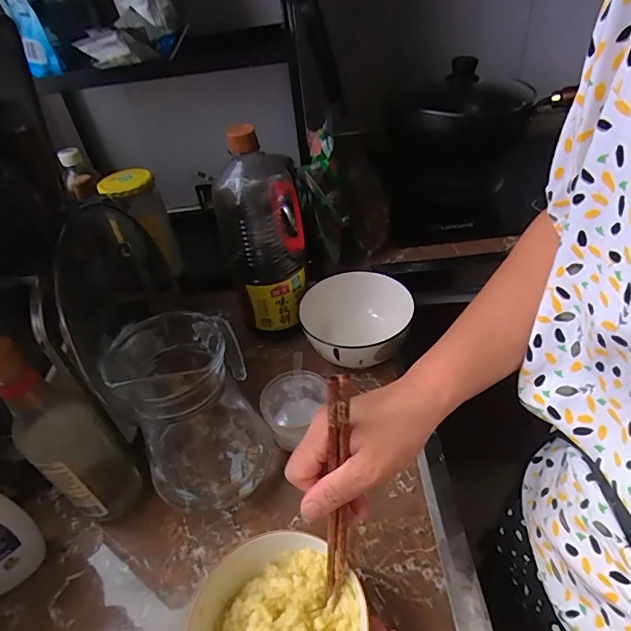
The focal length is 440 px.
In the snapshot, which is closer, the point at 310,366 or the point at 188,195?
the point at 310,366

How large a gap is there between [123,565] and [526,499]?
39.2 cm

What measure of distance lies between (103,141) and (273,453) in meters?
0.59

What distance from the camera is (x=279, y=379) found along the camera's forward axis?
1.737ft

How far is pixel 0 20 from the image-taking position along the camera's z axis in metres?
0.44

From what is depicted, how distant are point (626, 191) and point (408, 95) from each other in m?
0.94

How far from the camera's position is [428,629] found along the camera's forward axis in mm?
377

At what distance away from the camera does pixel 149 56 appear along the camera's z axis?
1.920ft

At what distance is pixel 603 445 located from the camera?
29.0cm

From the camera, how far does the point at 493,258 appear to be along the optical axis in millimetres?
790

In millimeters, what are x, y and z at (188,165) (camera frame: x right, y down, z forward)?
(-245, -289, 859)

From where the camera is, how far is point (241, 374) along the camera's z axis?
0.52m

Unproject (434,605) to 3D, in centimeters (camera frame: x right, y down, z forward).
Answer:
(10.7, 25.9, 38.9)

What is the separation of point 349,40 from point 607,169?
0.86 m

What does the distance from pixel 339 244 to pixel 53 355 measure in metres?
0.47

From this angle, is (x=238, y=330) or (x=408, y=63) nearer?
(x=238, y=330)

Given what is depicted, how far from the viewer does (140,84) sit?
0.61 meters

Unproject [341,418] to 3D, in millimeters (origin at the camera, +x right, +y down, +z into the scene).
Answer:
(17, 67, 285)

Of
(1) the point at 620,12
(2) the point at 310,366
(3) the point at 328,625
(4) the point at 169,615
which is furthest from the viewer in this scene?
(2) the point at 310,366

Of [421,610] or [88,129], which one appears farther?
[88,129]

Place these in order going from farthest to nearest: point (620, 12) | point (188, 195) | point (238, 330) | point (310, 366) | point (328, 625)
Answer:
point (188, 195) → point (238, 330) → point (310, 366) → point (328, 625) → point (620, 12)

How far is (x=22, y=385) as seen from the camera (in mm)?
366

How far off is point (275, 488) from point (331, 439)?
231 mm
